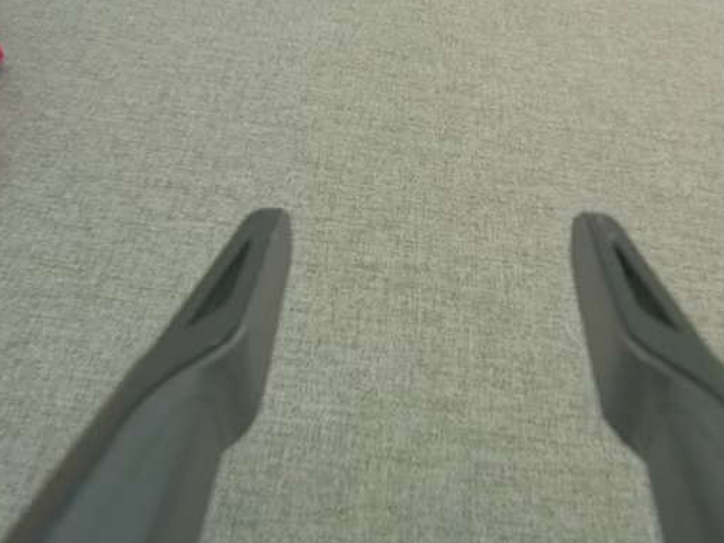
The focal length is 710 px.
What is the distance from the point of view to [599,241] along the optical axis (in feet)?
0.31

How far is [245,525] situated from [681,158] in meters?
0.18

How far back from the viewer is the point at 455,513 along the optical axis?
0.16 meters

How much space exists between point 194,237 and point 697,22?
252 millimetres

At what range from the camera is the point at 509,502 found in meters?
0.16

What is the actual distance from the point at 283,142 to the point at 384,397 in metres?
0.09

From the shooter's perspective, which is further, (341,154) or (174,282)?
(341,154)

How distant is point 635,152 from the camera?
0.23m

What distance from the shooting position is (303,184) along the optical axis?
0.21 metres

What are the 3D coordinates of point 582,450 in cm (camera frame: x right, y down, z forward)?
(5.2, 4.2, 16.6)

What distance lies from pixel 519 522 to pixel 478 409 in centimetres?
2.7

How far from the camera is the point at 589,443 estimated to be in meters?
0.17

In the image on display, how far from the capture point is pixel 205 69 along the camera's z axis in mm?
242

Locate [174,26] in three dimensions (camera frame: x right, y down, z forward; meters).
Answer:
(-0.070, -0.092, 0.258)

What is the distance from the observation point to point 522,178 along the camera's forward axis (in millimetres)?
219

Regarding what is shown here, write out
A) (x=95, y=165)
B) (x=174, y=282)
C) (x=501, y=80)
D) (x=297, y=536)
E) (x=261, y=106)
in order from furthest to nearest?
(x=501, y=80), (x=261, y=106), (x=95, y=165), (x=174, y=282), (x=297, y=536)

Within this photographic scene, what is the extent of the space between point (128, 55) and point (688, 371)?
0.22m

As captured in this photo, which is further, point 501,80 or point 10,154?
point 501,80

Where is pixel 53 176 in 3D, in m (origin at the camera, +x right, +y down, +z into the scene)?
(-0.089, -0.028, 0.205)

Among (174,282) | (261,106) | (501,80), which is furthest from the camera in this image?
(501,80)

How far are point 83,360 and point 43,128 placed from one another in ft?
0.28

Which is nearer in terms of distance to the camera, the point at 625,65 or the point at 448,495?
the point at 448,495

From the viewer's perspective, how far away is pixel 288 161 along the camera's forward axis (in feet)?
0.71
